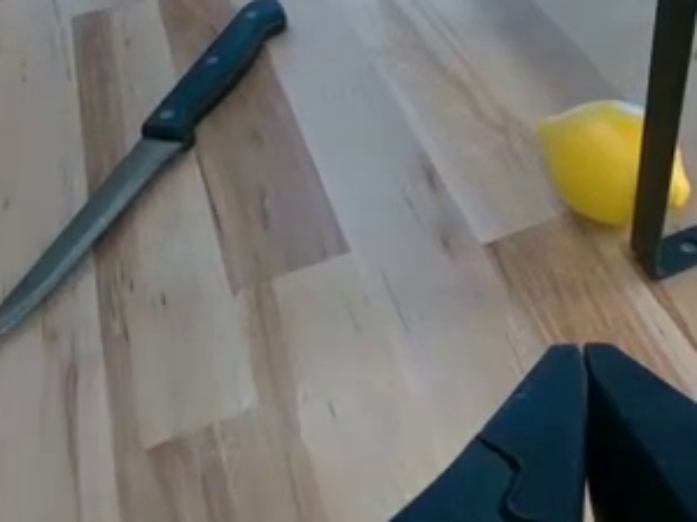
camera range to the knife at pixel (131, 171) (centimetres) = 33
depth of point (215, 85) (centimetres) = 36
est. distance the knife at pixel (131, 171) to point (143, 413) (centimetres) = 11
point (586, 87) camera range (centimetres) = 33
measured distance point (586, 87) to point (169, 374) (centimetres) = 21
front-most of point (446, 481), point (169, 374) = point (446, 481)
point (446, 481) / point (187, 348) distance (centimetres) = 21
